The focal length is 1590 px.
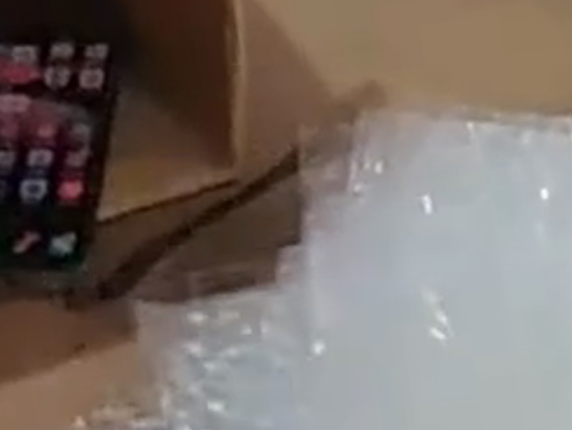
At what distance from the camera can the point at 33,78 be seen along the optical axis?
2.481 feet

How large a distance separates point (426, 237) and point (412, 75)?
0.799ft

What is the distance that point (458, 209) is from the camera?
62.7 cm

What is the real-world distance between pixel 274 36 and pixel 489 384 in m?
0.33

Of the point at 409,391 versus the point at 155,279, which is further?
the point at 155,279

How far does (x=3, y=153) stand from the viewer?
0.72m

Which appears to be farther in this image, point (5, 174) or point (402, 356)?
point (5, 174)

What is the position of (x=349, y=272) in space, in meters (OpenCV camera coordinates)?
(0.024, 0.021, 0.594)

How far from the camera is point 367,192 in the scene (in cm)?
63.6

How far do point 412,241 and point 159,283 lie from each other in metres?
0.13

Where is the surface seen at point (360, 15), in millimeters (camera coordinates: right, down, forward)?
(40, -107, 849)

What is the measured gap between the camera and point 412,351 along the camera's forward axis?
56.1 cm

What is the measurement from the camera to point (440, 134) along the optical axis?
666 mm

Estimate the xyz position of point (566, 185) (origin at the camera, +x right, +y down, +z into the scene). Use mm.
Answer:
(113, -12, 636)

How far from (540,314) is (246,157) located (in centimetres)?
19.3

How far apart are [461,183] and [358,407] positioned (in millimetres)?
134

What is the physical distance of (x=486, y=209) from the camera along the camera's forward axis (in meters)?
0.63

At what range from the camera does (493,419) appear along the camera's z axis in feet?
1.76

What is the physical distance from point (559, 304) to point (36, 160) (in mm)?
262

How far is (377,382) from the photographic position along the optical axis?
549mm
